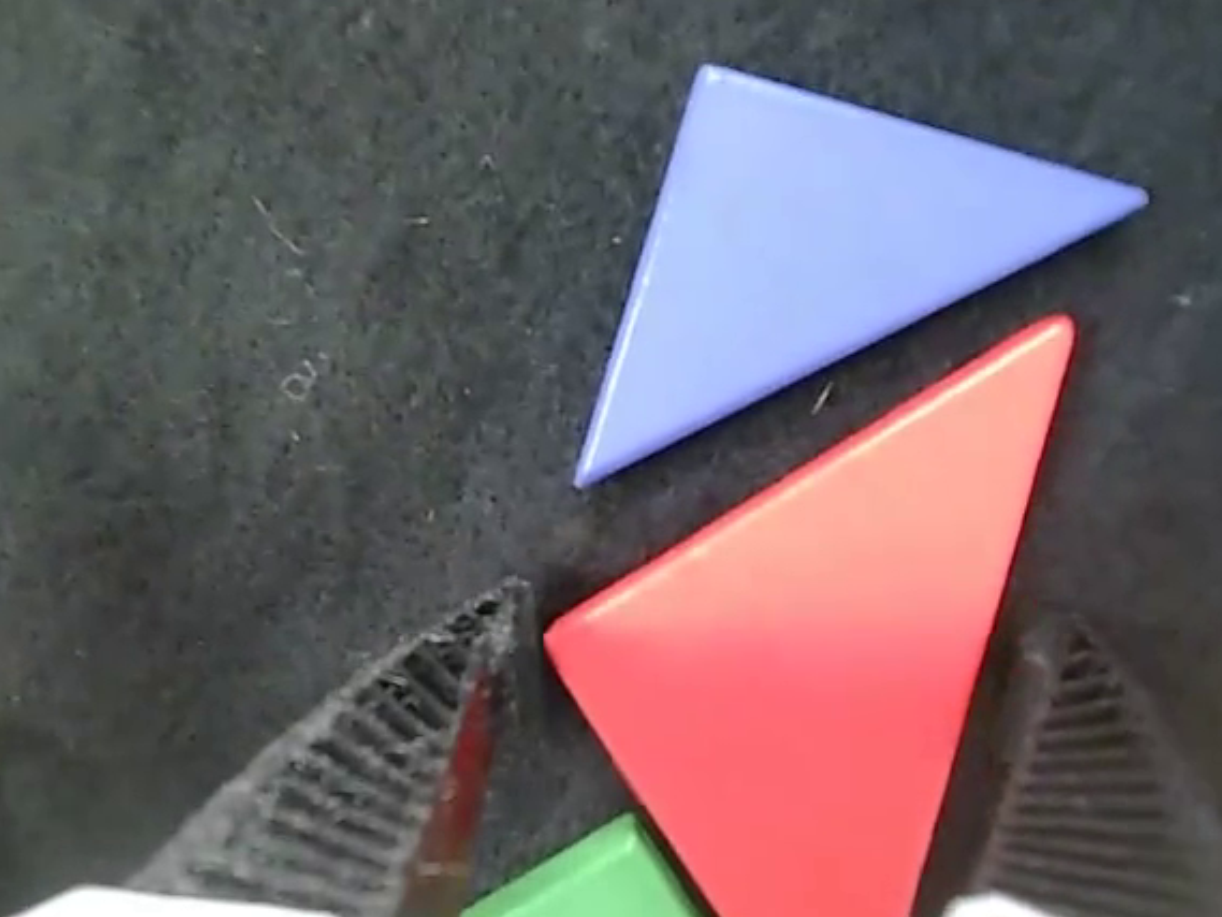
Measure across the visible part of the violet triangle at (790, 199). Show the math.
Real size ≈ 3.7 cm
Edge pixels: (725, 67), (864, 346)
Apparent size = √((864 - 725)² + (346 - 67)²) = 312 px
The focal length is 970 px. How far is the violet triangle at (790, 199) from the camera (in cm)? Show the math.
Depth = focal length × real size / apparent size = 970 × 3.7 / 312 = 11.5 cm
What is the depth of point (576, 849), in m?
0.136
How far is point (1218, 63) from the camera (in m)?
0.110
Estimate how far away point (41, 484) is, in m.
0.146
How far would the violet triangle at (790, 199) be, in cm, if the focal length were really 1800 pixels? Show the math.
Depth = focal length × real size / apparent size = 1800 × 3.7 / 312 = 21.3 cm
